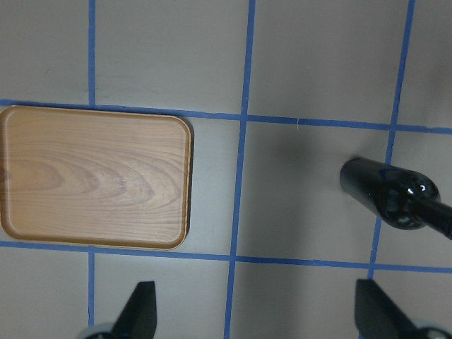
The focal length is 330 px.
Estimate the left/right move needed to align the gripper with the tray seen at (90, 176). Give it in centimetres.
It comes to 23.9 cm left.
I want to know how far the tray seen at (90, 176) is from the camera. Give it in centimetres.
Its depth is about 53.5 cm.
